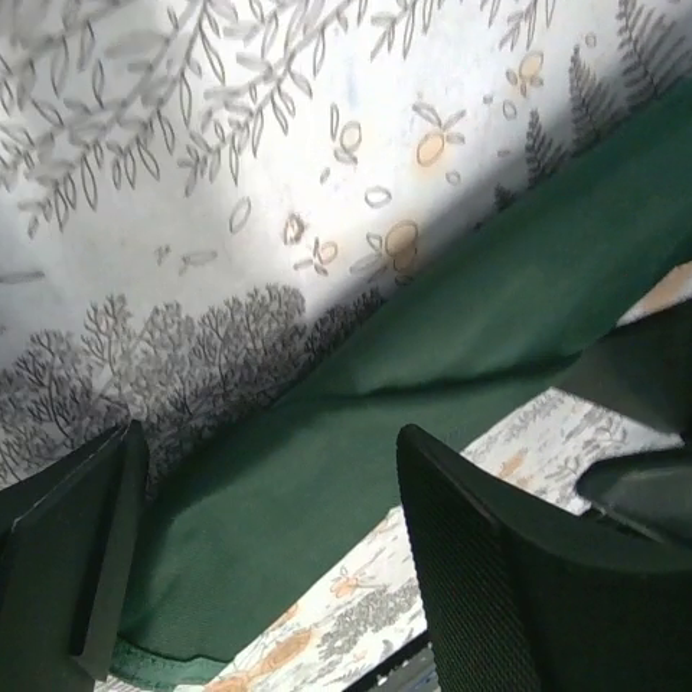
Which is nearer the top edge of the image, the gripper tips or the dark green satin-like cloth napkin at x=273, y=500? The gripper tips.
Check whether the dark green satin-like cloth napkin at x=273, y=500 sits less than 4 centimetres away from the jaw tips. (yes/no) Yes.
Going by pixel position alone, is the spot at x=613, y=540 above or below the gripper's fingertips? Below.
